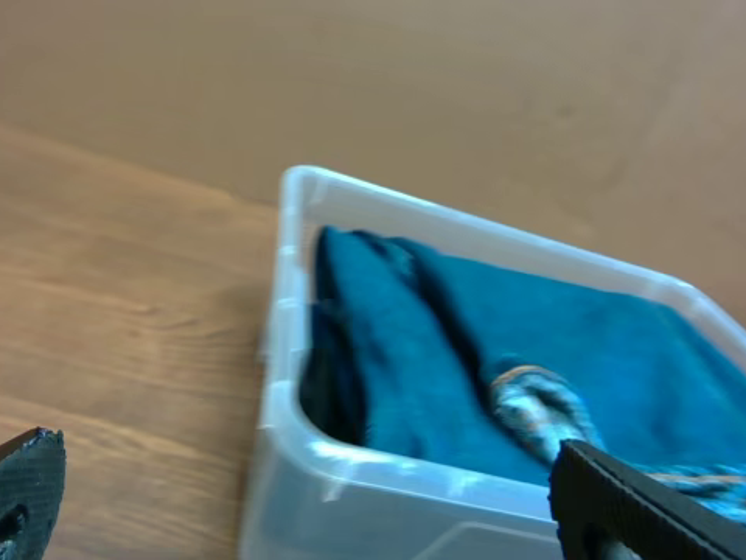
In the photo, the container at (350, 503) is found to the right of the gripper.
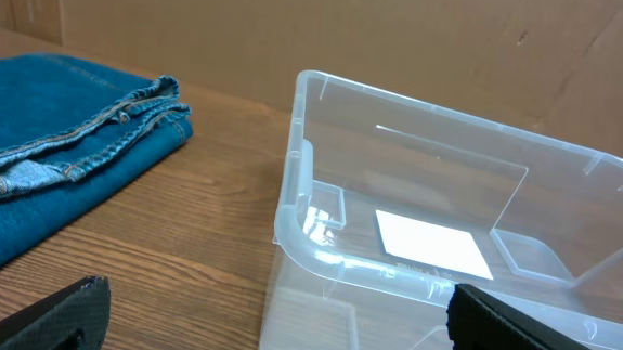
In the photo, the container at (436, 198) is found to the right of the gripper.
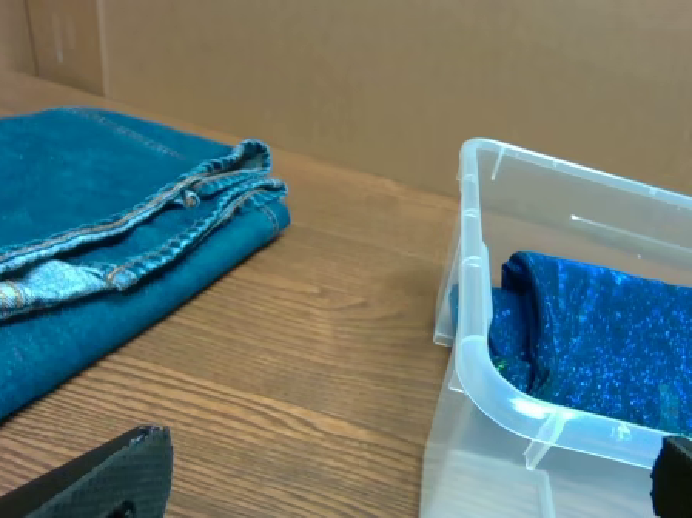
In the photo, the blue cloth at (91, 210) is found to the left of the gripper.
